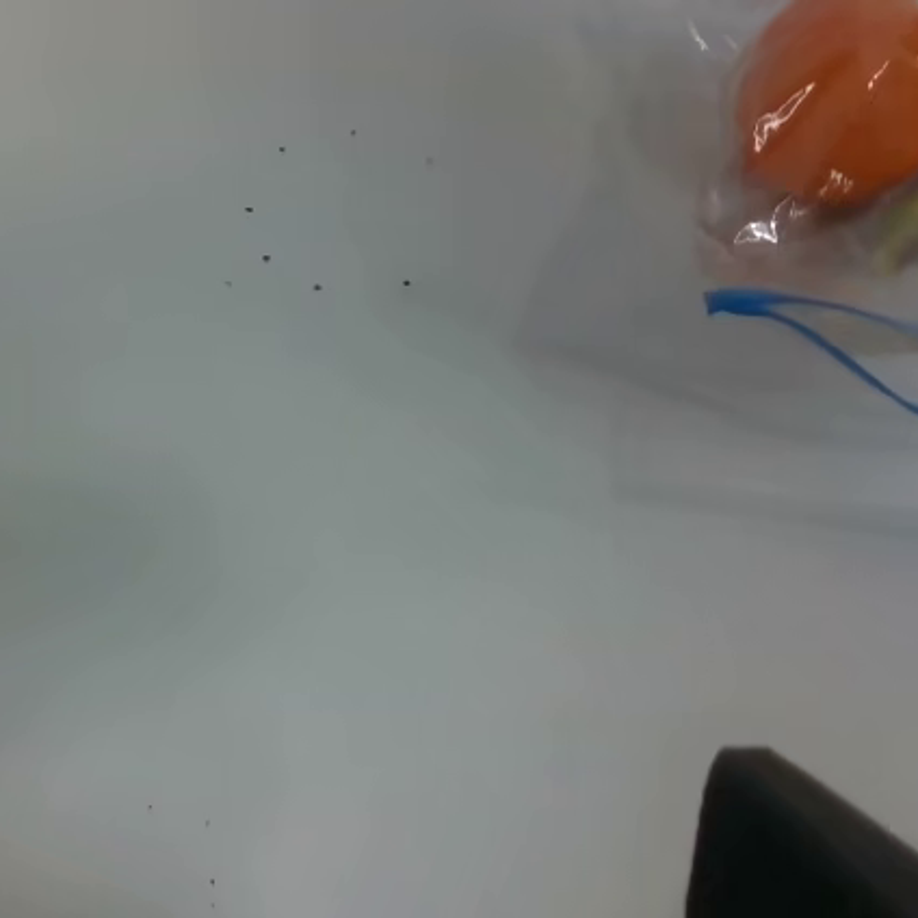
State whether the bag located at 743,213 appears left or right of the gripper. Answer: That's right.
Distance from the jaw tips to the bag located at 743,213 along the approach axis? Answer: Roughly 38.8 cm.
